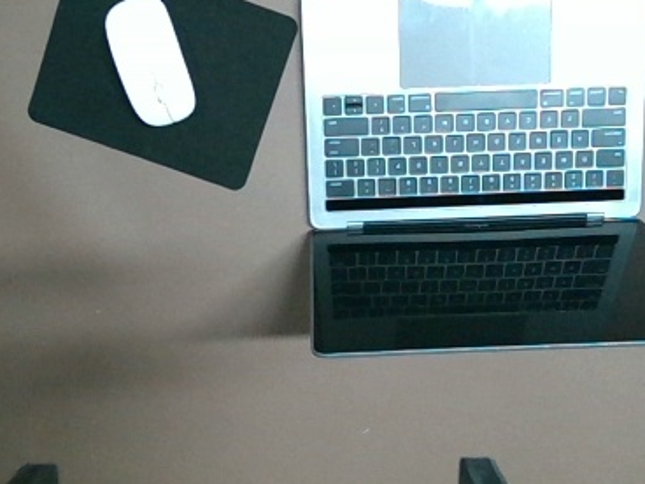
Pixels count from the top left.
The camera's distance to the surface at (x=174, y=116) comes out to 59 centimetres.
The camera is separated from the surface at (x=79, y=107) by 60 centimetres.
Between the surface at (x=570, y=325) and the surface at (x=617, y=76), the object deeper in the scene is the surface at (x=617, y=76).
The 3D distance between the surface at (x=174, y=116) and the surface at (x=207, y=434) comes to 30 centimetres.
